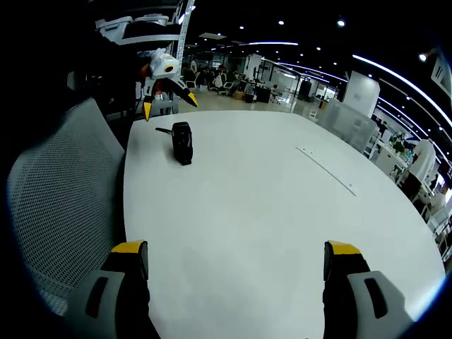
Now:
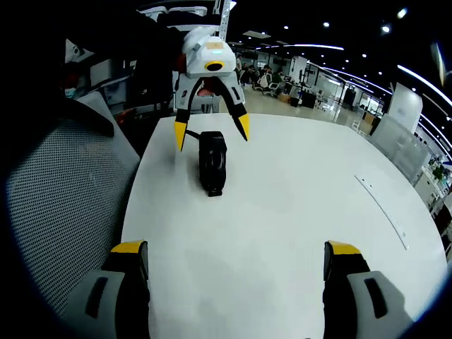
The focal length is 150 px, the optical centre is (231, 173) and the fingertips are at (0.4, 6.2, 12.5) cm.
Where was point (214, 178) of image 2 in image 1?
[185, 153]
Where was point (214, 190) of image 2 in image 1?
[186, 160]
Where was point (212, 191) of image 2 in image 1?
[184, 161]
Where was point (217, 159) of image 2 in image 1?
[186, 139]
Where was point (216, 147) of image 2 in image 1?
[184, 130]
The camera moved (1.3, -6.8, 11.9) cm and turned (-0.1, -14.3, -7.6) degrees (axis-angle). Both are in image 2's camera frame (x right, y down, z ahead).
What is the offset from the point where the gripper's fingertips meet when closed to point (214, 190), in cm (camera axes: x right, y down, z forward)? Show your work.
Match in image 1: (186, 160)
Lens distortion: small
Without the rotation = (186, 160) rotated by (0.1, 14.3, 7.6) degrees = (227, 157)
Parallax in y = 157 - 190 = -33 px
Pixels from centre = 157 - 173 = -16 px
Depth = (focal length * move down - pixels from centre * move ahead) / parallax = (150 * (-6.8) - (-16) * 11.9) / (-33) = (-1020 - (-190.4)) / (-33) = -829.6 / (-33) = 25.1 cm
Right of the camera ≈ -3.0 cm
Down from the camera ≈ 2.8 cm
Offset = (right, down, depth) - fingertips = (-3.0, 2.8, 25.1) - (0.4, 6.2, 12.5) = (-3.4, -3.4, 12.6) cm
Is that point where the fingertips would close? no
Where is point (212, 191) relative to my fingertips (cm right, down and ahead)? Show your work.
Match in image 1: (184, 161)
Lens distortion: small
Without the rotation = (184, 161) rotated by (0.1, 14.3, 7.6) degrees = (225, 158)
Parallax in y = 158 - 191 = -33 px
Pixels from centre = 158 - 173 = -15 px
Depth = (focal length * move down - pixels from centre * move ahead) / parallax = (150 * (-6.8) - (-15) * 11.9) / (-33) = (-1020 - (-178.5)) / (-33) = -841.5 / (-33) = 25.5 cm
Right of the camera = (x - centre x) * depth / focal length = (212 - 231) * 25.5 / 150 = -3.2 cm
Down from the camera = (y - centre y) * depth / focal length = (191 - 173) * 25.5 / 150 = 3.1 cm
Offset = (right, down, depth) - fingertips = (-3.2, 3.1, 25.5) - (0.4, 6.2, 12.5) = (-3.6, -3.1, 13.0) cm
Is that point where the fingertips would close? no
